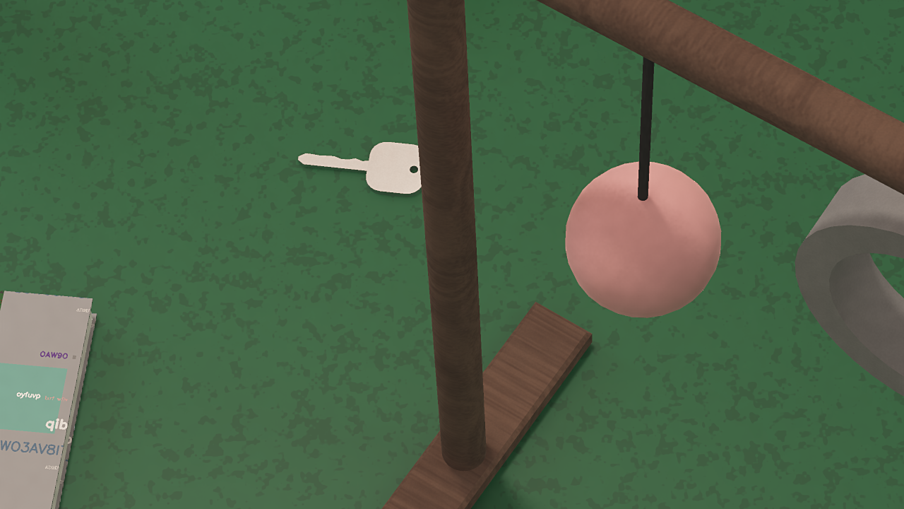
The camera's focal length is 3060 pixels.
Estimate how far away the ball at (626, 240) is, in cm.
107.3
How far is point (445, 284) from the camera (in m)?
1.186
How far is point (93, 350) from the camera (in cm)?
137.6
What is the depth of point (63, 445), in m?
1.336
